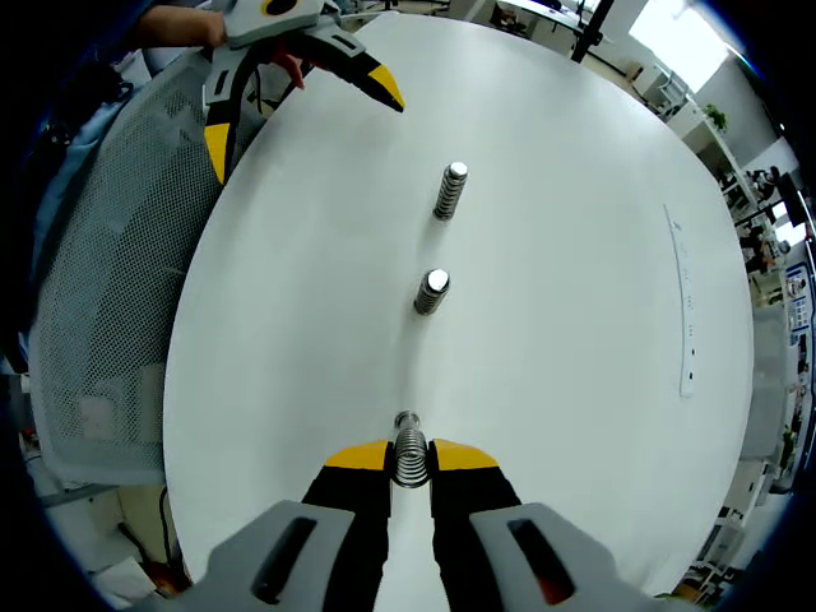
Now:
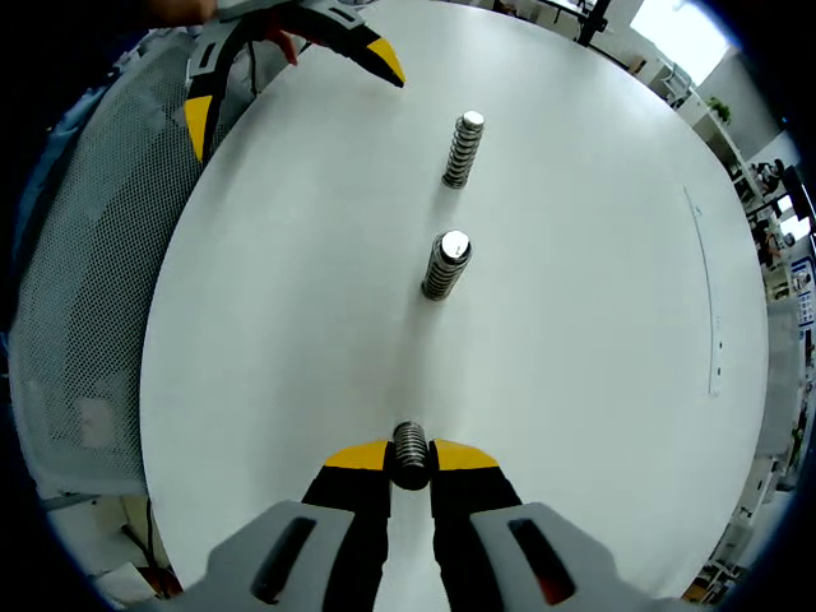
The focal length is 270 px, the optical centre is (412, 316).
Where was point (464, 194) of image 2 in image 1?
[451, 225]
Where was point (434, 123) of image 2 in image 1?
[429, 146]
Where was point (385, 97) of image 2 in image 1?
[385, 122]
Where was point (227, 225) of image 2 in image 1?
[244, 244]
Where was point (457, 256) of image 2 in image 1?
[439, 288]
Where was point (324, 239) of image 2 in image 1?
[332, 261]
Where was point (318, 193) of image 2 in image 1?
[325, 218]
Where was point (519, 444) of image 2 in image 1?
[497, 438]
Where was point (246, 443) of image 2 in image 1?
[264, 435]
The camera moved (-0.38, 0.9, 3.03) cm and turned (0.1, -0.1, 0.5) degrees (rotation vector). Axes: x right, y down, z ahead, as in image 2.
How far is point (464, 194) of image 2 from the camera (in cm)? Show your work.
Match in image 1: (451, 225)
Lens distortion: too large to triangulate
Depth by eye ≈ 16.7 cm
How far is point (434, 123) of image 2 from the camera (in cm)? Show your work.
Match in image 1: (429, 146)
Lens distortion: too large to triangulate
Depth by eye ≈ 17.8 cm
